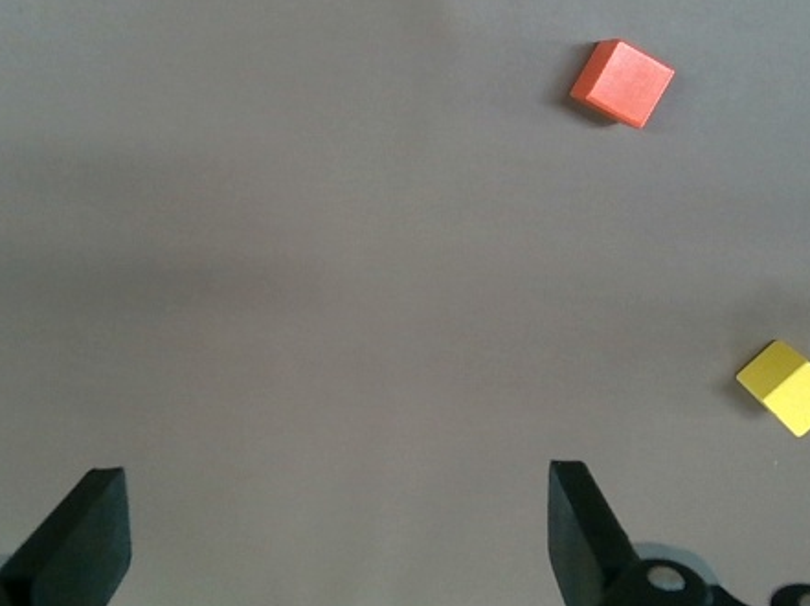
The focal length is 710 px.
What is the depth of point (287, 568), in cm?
64.7
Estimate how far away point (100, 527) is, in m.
0.136
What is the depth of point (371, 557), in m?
0.647
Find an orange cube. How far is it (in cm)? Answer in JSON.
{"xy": [621, 81], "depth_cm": 51.5}
